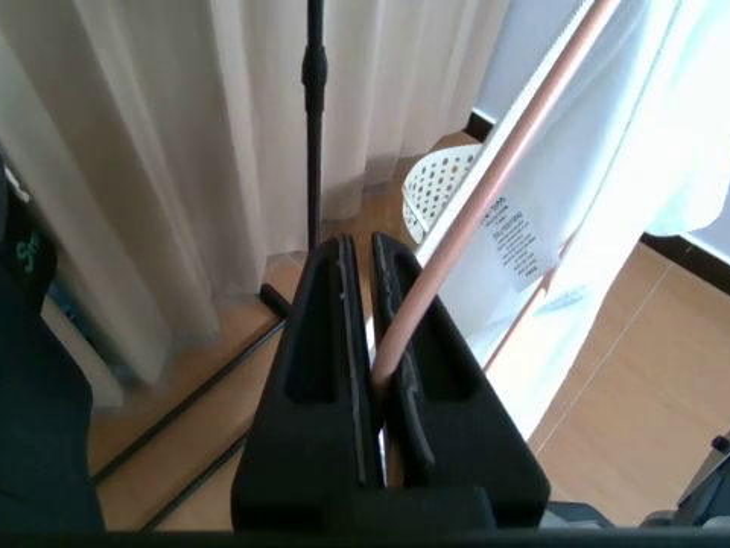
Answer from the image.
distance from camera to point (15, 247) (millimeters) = 600
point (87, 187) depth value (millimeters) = 756
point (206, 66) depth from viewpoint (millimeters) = 744
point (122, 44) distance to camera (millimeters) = 636
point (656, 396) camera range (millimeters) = 1285
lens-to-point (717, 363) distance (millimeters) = 1337
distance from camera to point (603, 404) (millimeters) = 1269
